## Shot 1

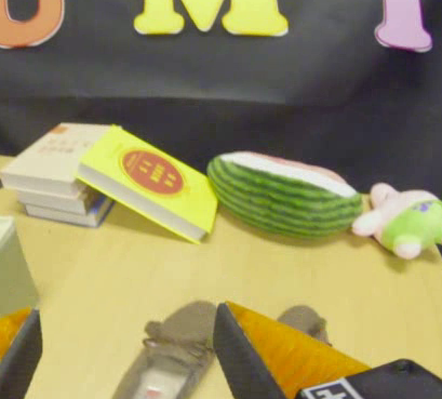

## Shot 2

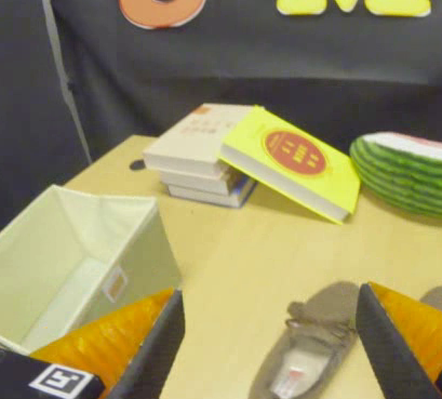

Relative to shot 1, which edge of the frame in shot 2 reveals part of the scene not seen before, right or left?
left
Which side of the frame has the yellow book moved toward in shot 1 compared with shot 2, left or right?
left
